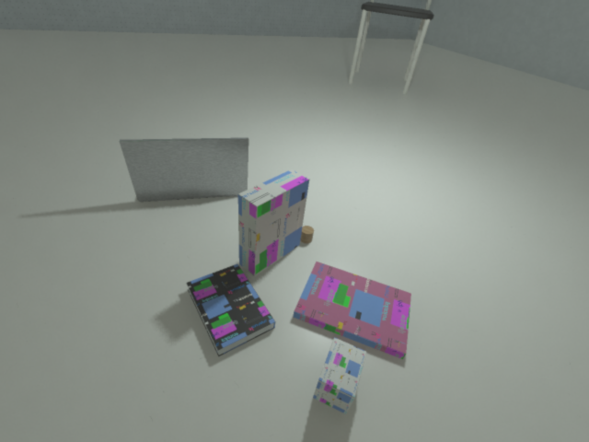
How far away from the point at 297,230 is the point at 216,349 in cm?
33.9

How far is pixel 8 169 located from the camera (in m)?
0.979

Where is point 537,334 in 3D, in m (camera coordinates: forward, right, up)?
(0.697, 0.547, -0.256)

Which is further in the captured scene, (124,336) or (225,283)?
(225,283)

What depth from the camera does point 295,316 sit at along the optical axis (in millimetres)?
663

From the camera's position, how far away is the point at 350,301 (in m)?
0.691

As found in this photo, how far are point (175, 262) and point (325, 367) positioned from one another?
0.439 meters

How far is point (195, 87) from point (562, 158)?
1959 millimetres

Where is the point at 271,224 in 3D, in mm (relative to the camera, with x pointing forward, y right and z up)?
(682, -52, -7)

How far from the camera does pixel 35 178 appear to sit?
959 millimetres

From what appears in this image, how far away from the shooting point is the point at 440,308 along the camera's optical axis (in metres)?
0.726

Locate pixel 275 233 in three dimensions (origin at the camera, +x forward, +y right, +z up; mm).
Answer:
(717, -44, -29)

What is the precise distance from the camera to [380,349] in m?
0.625

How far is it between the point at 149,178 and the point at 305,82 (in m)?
1.545

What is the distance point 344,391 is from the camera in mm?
492

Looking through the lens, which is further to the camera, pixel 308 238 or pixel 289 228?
pixel 308 238

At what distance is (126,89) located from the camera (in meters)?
1.637

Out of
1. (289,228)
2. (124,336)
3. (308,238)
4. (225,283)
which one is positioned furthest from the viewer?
(308,238)

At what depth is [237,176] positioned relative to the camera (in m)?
0.937

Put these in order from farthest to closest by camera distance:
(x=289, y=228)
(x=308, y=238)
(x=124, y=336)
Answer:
(x=308, y=238), (x=289, y=228), (x=124, y=336)

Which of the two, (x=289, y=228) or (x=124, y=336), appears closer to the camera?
(x=124, y=336)

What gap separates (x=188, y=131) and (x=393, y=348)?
3.797 ft

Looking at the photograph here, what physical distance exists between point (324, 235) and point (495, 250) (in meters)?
0.510
